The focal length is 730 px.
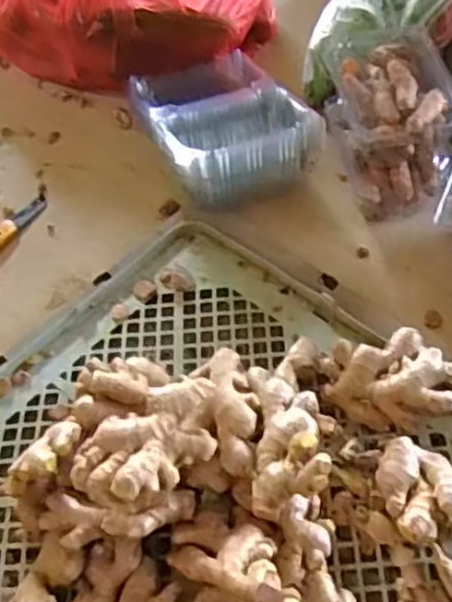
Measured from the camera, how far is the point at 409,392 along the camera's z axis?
0.540 meters

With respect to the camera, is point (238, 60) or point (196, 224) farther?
point (238, 60)

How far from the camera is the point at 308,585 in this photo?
477 mm

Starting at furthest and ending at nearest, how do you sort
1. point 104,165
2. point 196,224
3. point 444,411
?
point 104,165 → point 196,224 → point 444,411

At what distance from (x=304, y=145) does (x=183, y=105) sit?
13.6 cm

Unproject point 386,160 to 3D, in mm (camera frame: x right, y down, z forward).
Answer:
(152, -133, 684)

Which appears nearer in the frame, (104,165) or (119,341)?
(119,341)

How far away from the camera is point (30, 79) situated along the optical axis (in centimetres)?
84.8

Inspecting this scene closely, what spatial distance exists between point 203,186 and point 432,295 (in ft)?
0.761

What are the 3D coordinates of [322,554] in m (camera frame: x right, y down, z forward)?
(0.063, 0.165, 0.480)

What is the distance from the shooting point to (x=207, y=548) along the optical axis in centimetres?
49.9

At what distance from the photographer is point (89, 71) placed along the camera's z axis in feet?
2.600

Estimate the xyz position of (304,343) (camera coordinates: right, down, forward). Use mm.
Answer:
(64, 34, 594)

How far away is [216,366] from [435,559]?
0.201 metres

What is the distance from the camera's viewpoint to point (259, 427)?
51.7cm

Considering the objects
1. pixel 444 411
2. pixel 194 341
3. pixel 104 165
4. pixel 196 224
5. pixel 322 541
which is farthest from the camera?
pixel 104 165

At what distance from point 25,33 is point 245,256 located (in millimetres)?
375

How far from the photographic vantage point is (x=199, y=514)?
1.684ft

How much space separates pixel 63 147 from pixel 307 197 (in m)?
0.279

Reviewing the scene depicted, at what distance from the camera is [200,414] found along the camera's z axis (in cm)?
52.6

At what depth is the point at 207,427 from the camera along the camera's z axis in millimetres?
523

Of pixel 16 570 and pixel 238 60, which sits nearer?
pixel 16 570

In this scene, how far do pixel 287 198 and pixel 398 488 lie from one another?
1.087 feet
